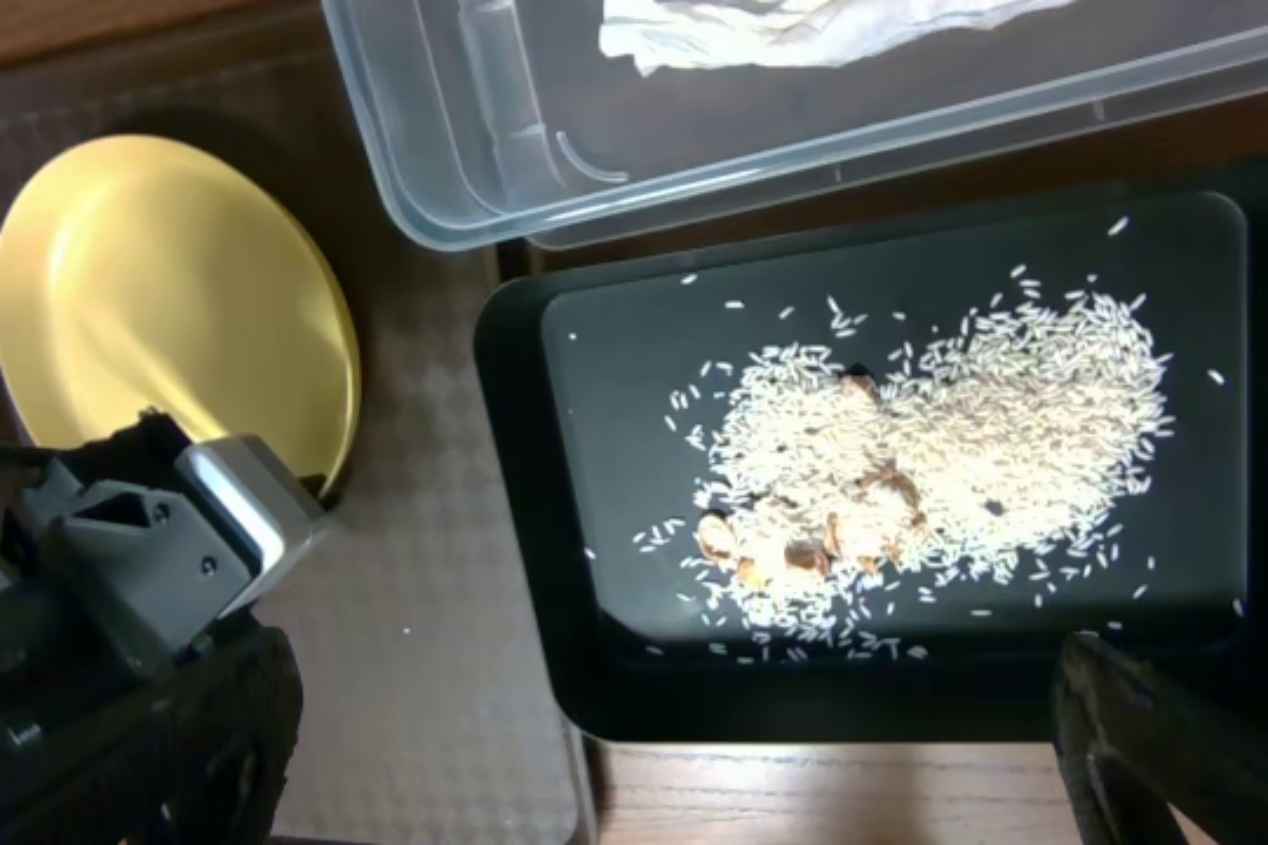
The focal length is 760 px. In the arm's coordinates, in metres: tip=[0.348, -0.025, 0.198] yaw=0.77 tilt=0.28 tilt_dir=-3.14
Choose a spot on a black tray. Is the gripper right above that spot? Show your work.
Black tray: at (1238, 249)
Going straight down, the gripper lands at: (779, 389)
Gap right in the picture ≈ 0.148 m
Gap up in the picture ≈ 0.053 m
Picture right, in the arm's axes = (cos(yaw), sin(yaw)) = (cos(0.77), sin(0.77)) = (0.718, 0.696)
Picture up, in the arm's axes = (-sin(yaw), cos(yaw)) = (-0.696, 0.718)
Move = gap right × picture right + gap up × picture up = 0.148 × (0.718, 0.696) + 0.053 × (-0.696, 0.718) = (0.069, 0.141) m
New position = tip + move = (0.348, -0.025) + (0.069, 0.141) = (0.417, 0.116) m
Length of the move = √(0.069² + 0.141²) = 0.157 m
Lined up (within 0.02 m)? 0.157 ≥ 0.02, so no
